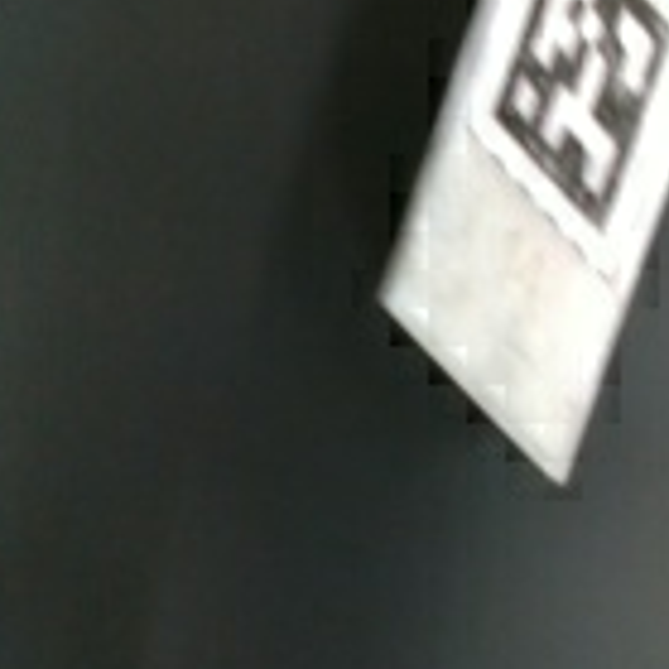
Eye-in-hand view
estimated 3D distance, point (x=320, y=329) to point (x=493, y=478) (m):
0.036
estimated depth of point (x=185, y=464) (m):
0.141
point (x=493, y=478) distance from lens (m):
0.140
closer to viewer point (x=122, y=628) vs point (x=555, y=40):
point (x=555, y=40)
